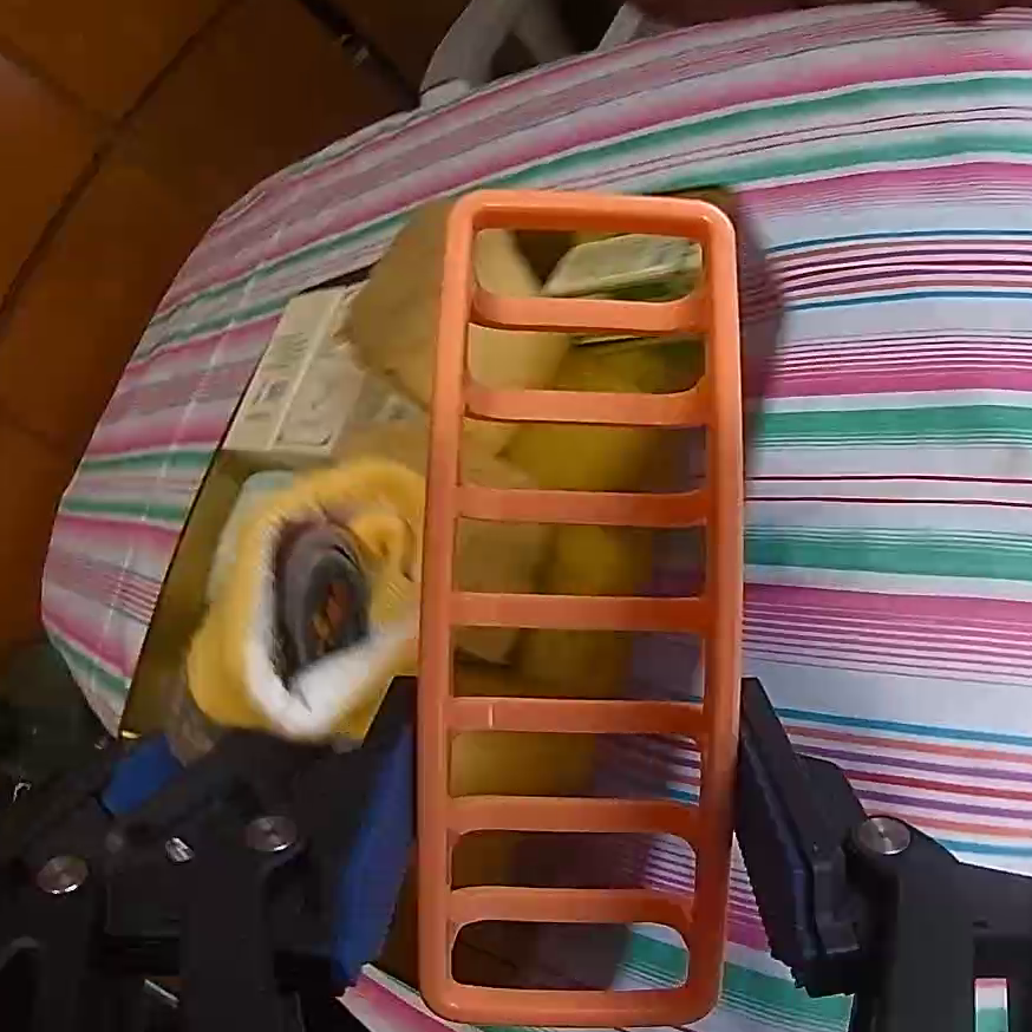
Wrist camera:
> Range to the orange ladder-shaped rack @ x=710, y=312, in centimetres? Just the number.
12.3
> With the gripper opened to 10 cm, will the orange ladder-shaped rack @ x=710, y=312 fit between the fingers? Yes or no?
yes
